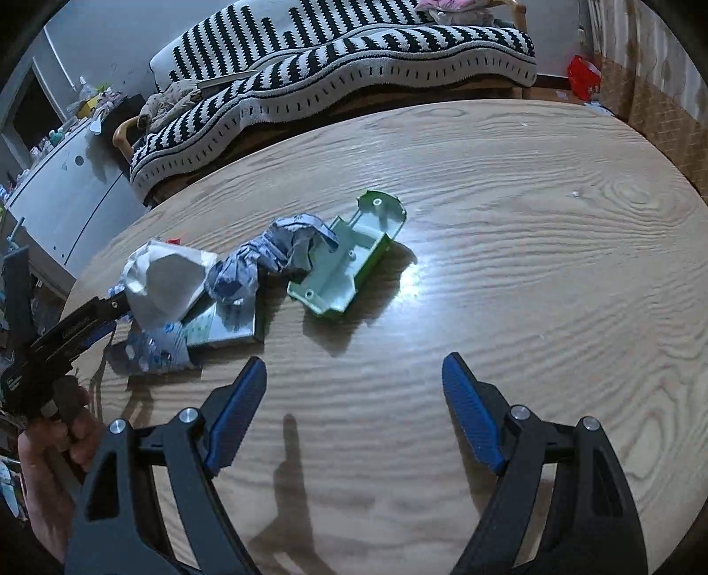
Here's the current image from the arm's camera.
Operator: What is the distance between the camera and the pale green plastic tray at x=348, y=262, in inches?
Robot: 5.8 in
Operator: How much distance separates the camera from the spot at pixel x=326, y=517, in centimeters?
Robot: 9.6 cm
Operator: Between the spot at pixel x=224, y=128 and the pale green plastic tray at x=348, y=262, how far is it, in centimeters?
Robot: 85.4 cm
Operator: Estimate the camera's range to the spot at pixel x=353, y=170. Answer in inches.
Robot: 8.9 in
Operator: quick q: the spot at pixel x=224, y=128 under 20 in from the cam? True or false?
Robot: false
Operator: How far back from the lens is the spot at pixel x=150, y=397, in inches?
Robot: 6.2 in
